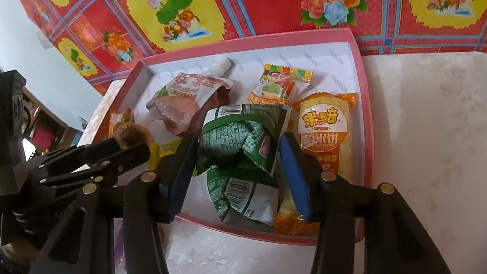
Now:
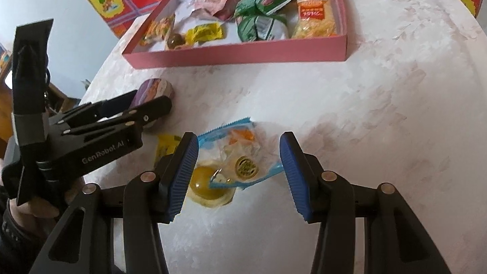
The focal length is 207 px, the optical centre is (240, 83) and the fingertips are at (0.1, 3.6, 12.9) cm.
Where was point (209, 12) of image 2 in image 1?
[172, 128]
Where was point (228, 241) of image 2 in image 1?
out of view
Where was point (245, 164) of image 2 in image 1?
out of view
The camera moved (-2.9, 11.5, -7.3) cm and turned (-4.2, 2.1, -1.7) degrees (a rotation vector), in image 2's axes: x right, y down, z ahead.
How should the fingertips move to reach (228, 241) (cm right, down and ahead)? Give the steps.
In image 1: out of view, so can't triangulate
Depth ≈ 11.6 cm
Right of the camera ≈ -0.9 cm
Down from the camera ≈ 11.3 cm
From the fingertips = (right, down, depth) − fingertips = (-0.9, 11.3, 11.6) − (0.1, 3.6, 12.9) = (-1.0, 7.7, -1.3) cm
Is that point where the fingertips would close? no
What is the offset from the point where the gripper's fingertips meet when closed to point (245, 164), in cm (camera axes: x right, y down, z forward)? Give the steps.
In image 1: out of view, so can't triangulate
Depth ≈ 12.3 cm
Right of the camera ≈ 0.4 cm
Down from the camera ≈ 5.1 cm
From the fingertips = (right, down, depth) − fingertips = (0.4, 5.1, 12.3) − (0.1, 3.6, 12.9) = (0.3, 1.5, -0.6) cm
Is that point where the fingertips would close? maybe
